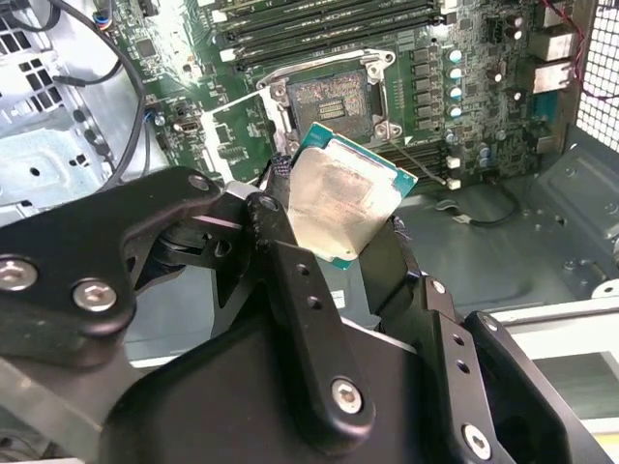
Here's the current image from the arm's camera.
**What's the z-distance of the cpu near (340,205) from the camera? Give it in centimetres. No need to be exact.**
About 14 cm

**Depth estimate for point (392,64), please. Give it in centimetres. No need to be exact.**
About 27 cm

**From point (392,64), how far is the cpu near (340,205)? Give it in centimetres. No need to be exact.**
About 18 cm

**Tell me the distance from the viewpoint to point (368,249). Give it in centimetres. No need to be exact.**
About 15 cm

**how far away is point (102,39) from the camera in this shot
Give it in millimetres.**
About 261 mm

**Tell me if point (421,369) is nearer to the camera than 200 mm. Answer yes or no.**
Yes

